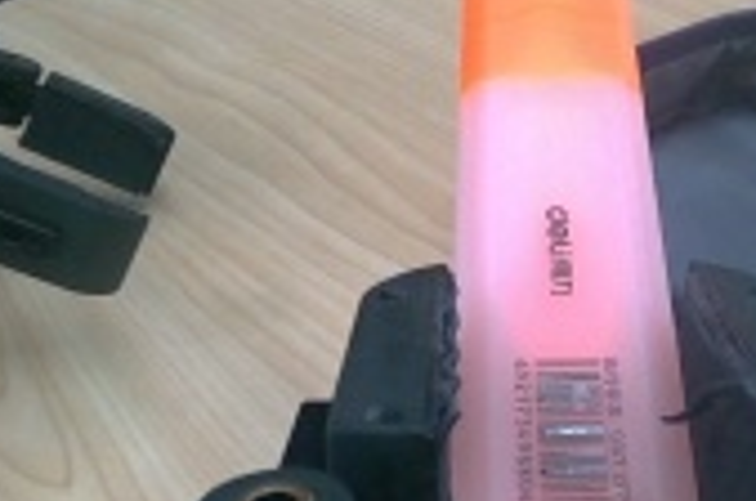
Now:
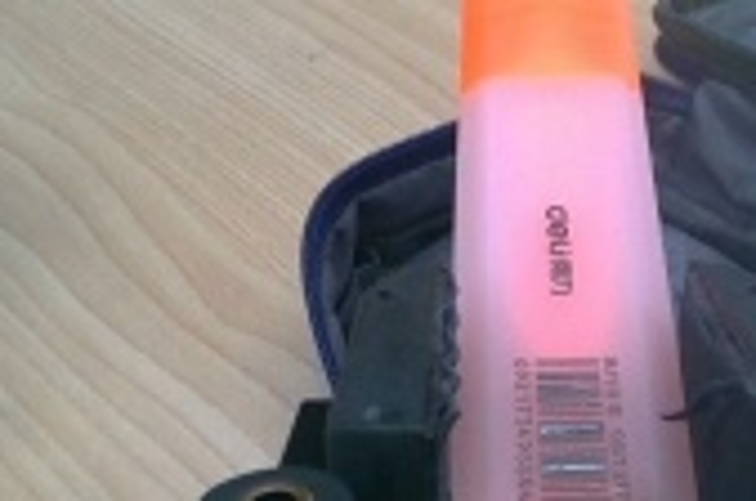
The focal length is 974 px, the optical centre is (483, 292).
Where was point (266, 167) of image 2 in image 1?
[454, 109]
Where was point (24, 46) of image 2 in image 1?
[220, 22]
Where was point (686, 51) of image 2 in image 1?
out of view
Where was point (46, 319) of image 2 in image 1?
[282, 228]
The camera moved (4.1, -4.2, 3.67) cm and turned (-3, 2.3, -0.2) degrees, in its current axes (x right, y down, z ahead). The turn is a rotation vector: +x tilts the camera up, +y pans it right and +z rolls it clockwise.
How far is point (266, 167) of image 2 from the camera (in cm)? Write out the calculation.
Match in image 1: (454, 109)
Lens distortion: small
With the camera's turn undone = (454, 109) rotated by (3, -2.3, 0.2) degrees = (415, 55)
Shift in x = 415 - 266 = 149 px
Pixels from centre = 415 - 483 = -68 px
Depth = (focal length * move right - pixels from centre * move ahead) / shift = (974 * 4.1 - (-68) * 3.67) / 149 = (3993.4 - (-249.56)) / 149 = 4242.96 / 149 = 28.5 cm
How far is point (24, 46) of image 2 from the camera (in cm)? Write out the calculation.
Match in image 1: (220, 22)
Lens distortion: small
With the camera's turn undone = (220, 22) rotated by (3, -2.3, 0.2) degrees = (174, -38)
Shift in x = 174 - 24 = 150 px
Pixels from centre = 174 - 483 = -309 px
Depth = (focal length * move right - pixels from centre * move ahead) / shift = (974 * 4.1 - (-309) * 3.67) / 150 = (3993.4 - (-1134.03)) / 150 = 5127.43 / 150 = 34.2 cm
